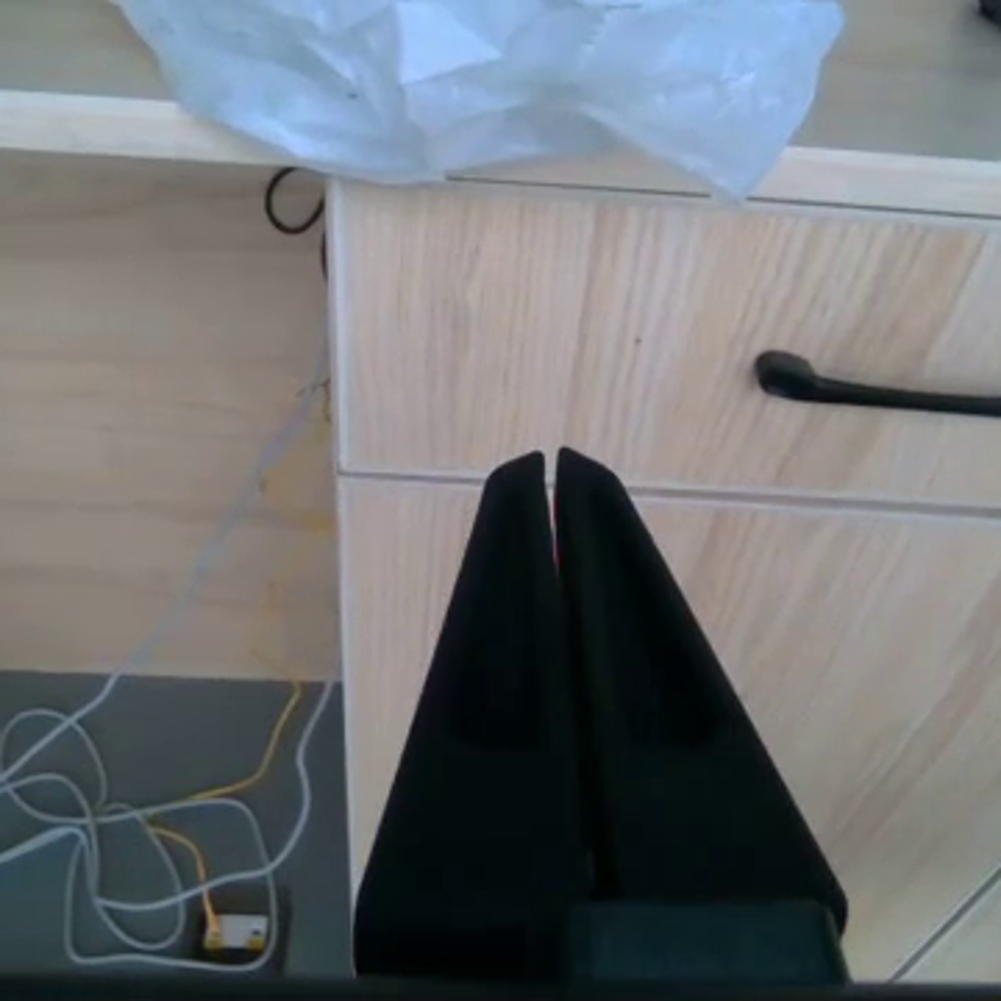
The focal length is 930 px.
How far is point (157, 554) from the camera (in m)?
1.073
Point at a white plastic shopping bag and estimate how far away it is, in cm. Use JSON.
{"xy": [487, 68], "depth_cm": 20.2}
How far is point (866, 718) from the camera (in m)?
0.509
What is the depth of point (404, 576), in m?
0.426
